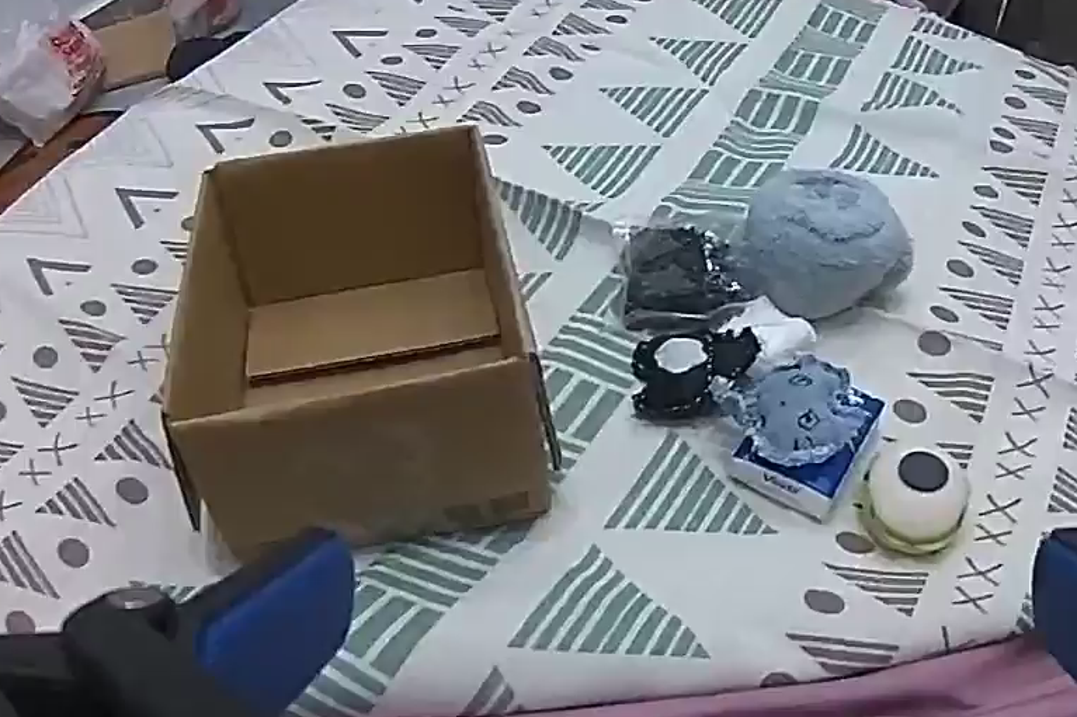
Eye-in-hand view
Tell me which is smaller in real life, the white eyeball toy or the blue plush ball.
white eyeball toy
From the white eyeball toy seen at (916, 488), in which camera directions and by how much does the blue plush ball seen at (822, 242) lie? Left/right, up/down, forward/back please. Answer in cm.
left 3.6; up 11.6; forward 6.9
